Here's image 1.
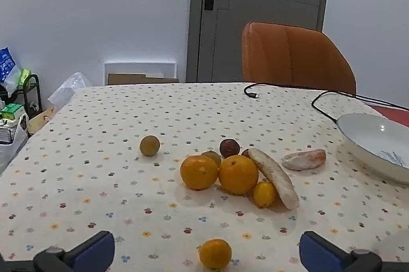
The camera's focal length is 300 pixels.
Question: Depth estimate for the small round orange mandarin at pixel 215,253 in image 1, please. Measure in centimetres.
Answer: 22 cm

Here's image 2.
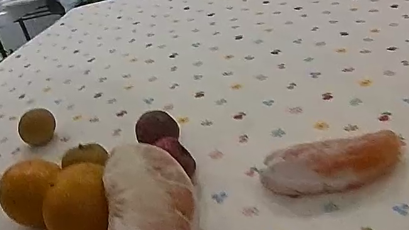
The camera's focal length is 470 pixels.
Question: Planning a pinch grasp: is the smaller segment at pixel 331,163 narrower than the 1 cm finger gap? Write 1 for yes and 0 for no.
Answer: 0

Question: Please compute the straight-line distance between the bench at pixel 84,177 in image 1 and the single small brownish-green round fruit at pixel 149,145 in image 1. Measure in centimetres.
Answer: 9 cm

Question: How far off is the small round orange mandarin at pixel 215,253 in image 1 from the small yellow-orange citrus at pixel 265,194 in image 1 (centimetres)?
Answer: 10 cm

